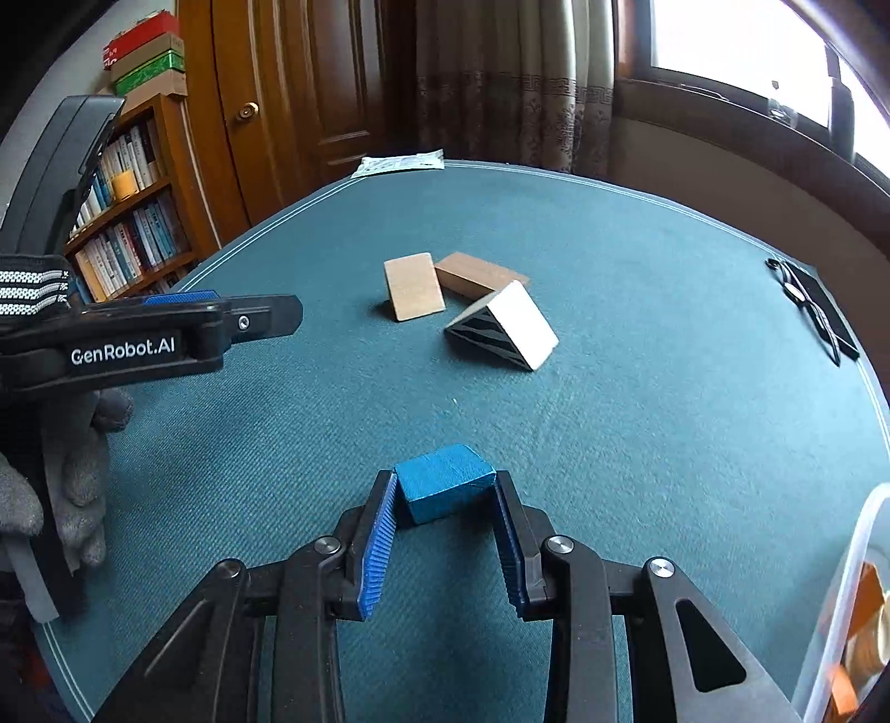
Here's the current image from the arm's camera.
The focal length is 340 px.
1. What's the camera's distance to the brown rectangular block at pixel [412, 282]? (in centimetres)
20.0 centimetres
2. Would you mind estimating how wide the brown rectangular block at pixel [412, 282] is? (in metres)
0.030 metres
